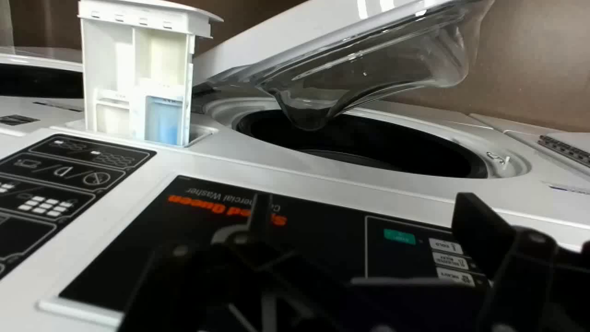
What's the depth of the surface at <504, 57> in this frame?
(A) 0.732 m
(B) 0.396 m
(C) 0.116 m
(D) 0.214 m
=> A
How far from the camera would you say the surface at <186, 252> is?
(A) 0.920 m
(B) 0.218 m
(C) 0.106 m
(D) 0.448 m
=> C
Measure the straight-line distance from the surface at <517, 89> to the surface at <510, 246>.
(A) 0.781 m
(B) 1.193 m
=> A
